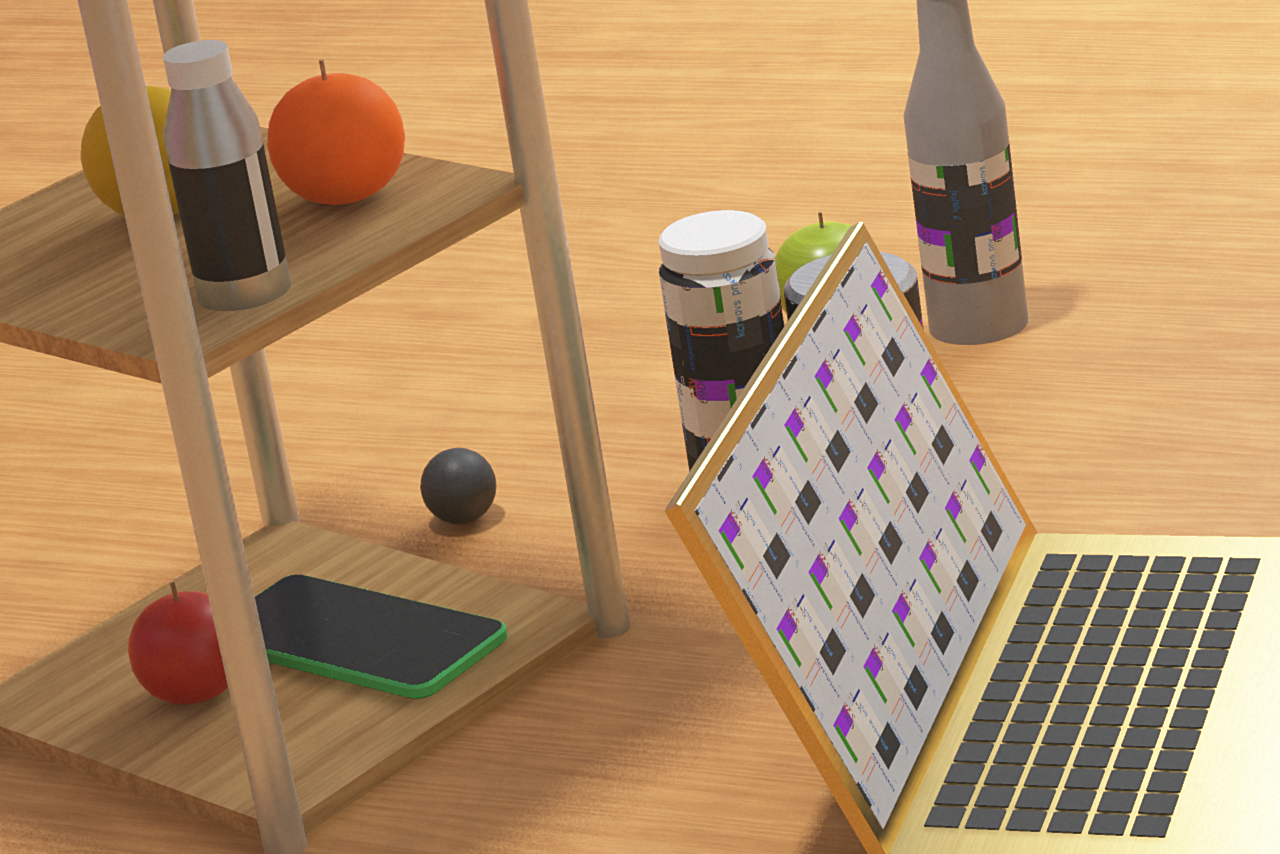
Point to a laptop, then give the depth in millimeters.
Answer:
(975, 613), 1796 millimeters

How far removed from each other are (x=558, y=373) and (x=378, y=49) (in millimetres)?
1044

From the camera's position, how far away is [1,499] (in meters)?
2.151

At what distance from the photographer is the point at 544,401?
2.166 meters

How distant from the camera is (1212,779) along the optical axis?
1649mm

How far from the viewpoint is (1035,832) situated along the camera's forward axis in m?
1.630

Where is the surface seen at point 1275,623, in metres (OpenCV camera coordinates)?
(0.311, 0.096, 1.771)

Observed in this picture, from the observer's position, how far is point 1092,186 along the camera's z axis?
92.48 inches

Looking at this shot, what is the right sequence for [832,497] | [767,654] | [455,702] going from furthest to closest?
[455,702] > [832,497] > [767,654]

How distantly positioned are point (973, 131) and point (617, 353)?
27.1 centimetres

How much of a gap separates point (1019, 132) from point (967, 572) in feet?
2.336

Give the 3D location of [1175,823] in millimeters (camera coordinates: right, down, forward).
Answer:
(240, 178, 1620)

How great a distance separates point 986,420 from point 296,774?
1.611 ft

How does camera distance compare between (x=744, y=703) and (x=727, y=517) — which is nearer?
(x=727, y=517)

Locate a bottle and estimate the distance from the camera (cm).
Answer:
[221, 182], 165.6 cm

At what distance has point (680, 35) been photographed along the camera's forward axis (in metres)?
2.742

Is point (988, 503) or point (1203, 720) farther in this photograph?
point (988, 503)

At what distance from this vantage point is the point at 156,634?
1.830 metres

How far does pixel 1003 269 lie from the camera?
7.004 ft
